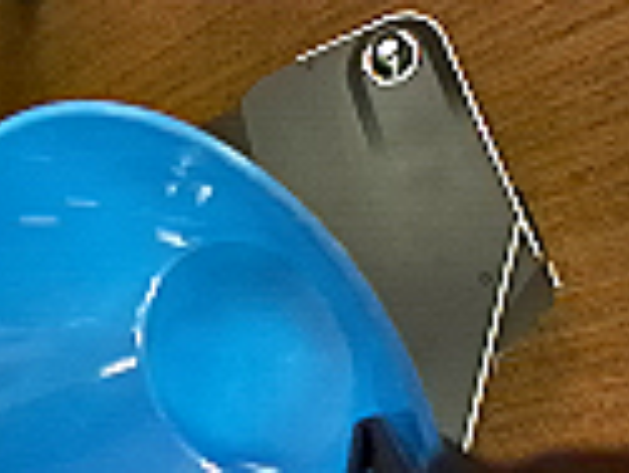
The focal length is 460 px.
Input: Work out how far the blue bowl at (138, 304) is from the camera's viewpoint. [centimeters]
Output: It's 19.1 centimeters away.
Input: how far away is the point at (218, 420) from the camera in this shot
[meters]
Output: That's 0.178 meters.
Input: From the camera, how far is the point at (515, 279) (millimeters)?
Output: Around 386 millimeters.
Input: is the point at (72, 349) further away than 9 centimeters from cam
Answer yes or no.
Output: yes
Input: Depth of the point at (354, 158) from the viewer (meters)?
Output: Looks like 0.455 meters.
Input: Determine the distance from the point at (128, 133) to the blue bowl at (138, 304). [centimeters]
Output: Around 8.8 centimeters, point to point.
